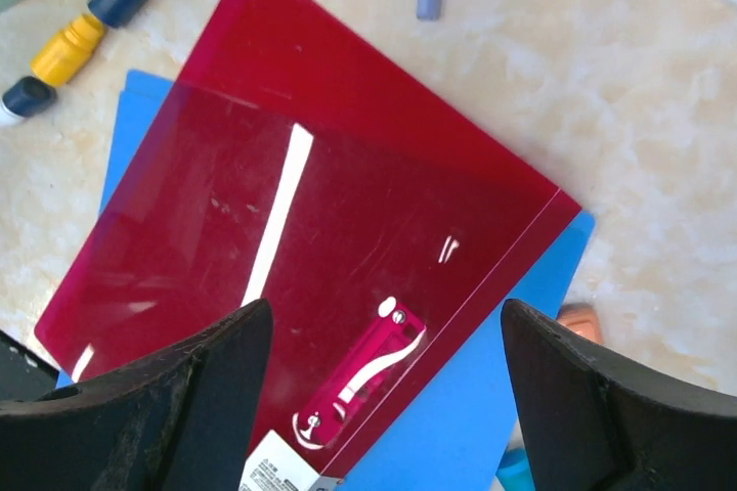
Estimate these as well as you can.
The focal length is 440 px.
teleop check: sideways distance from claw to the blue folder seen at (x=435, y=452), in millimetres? 27 mm to the right
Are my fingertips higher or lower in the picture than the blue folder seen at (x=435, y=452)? higher
